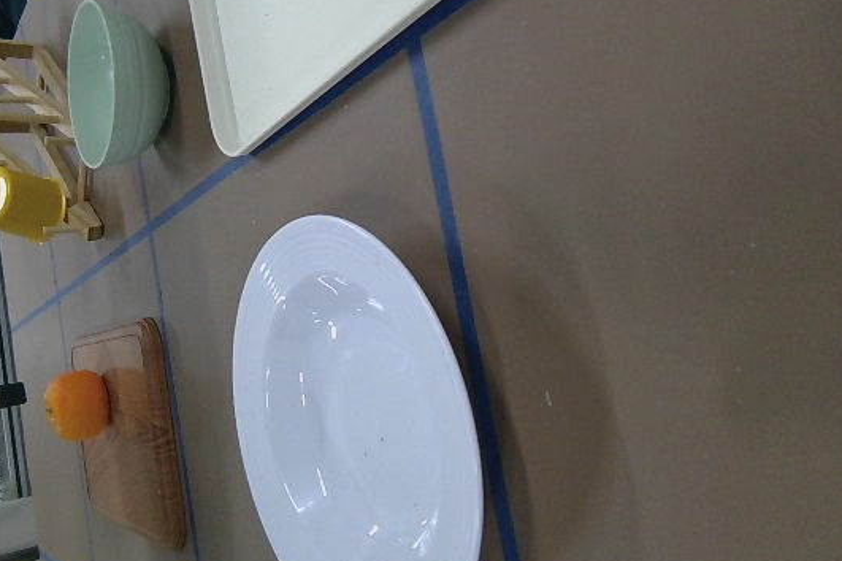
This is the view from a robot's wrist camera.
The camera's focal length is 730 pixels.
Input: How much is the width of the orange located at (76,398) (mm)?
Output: It's about 65 millimetres across.
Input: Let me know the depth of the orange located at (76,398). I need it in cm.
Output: 76.2 centimetres or so.
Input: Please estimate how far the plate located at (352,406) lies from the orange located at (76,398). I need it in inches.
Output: I get 18.1 inches.
